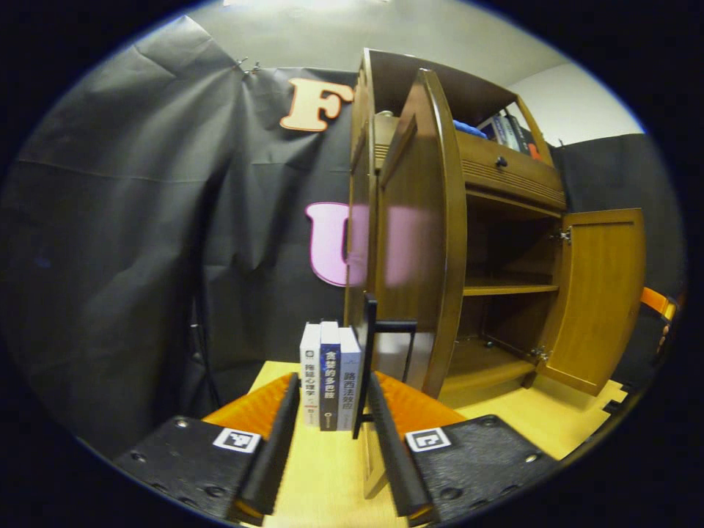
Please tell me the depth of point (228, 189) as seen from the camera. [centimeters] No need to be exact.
56 cm
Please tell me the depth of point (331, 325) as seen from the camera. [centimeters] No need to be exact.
49 cm
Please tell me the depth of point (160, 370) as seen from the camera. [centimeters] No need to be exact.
35 cm
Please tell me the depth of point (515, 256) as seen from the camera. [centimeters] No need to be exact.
66 cm
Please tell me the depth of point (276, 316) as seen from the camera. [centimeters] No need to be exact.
73 cm
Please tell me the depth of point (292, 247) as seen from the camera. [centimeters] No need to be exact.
72 cm
